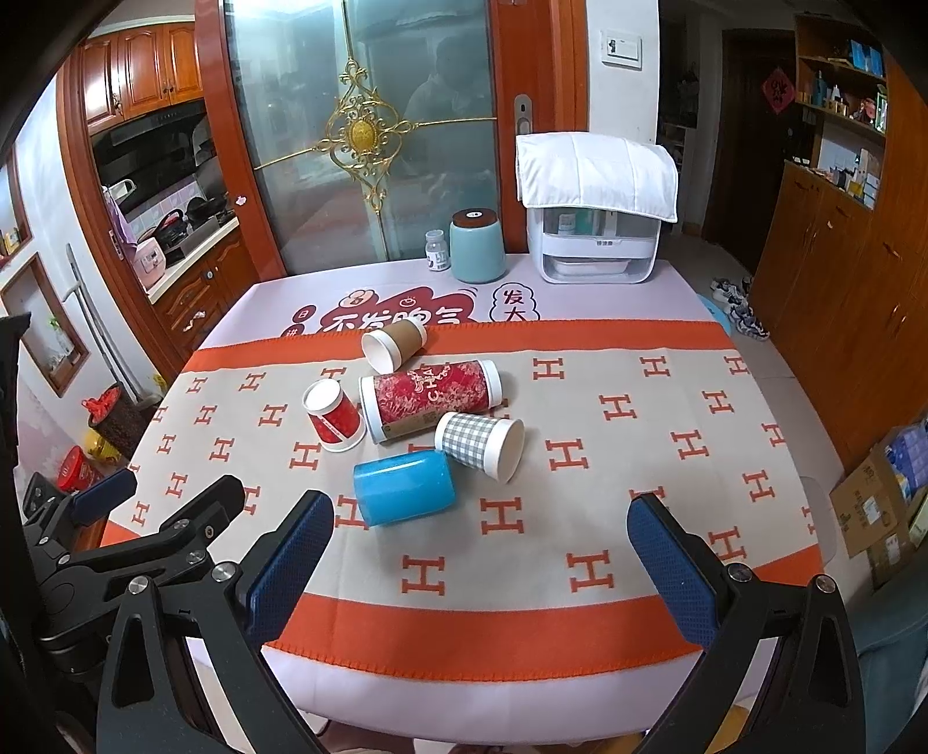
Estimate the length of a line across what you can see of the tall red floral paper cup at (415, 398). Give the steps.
Actual size ≈ 17.4 cm
Endpoints: (364, 411), (500, 379)
Size in pixels = sqrt((500 - 364)^2 + (411 - 379)^2) = 140 px
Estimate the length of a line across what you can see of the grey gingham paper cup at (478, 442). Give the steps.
Actual size ≈ 6.0 cm
Endpoints: (476, 469), (482, 416)
Size in pixels = sqrt((482 - 476)^2 + (469 - 416)^2) = 53 px
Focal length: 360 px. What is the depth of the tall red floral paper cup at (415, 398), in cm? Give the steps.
Distance from the camera = focal length * actual size / size in pixels = 360 * 17.4 / 140 = 44.7 cm
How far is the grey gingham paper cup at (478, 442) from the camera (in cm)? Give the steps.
Distance from the camera = focal length * actual size / size in pixels = 360 * 6.0 / 53 = 40.8 cm
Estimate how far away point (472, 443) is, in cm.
38.8
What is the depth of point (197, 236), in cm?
130.4
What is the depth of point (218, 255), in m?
1.458
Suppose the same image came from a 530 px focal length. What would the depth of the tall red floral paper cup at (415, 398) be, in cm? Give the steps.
Distance from the camera = focal length * actual size / size in pixels = 530 * 17.4 / 140 = 65.9 cm
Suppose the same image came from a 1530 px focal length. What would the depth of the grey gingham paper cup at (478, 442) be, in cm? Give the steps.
Distance from the camera = focal length * actual size / size in pixels = 1530 * 6.0 / 53 = 173.2 cm
